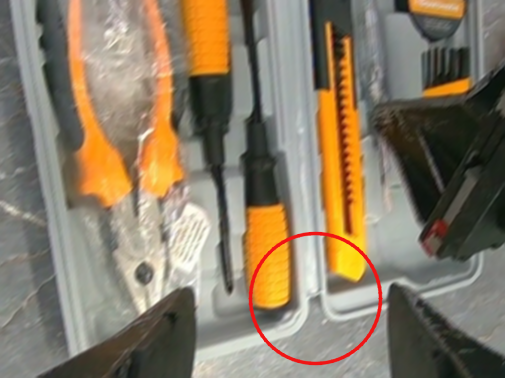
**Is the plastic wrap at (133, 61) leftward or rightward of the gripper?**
left

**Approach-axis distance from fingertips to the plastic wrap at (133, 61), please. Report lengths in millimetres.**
around 132 mm

